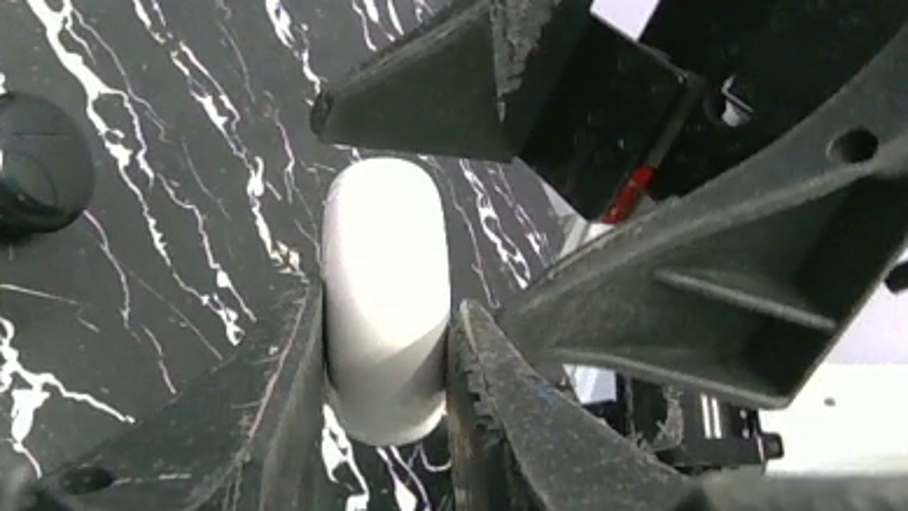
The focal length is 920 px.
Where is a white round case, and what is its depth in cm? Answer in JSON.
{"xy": [386, 290], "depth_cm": 13.7}
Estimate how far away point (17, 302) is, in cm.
30.3
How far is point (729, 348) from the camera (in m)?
0.208
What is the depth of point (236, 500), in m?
0.074
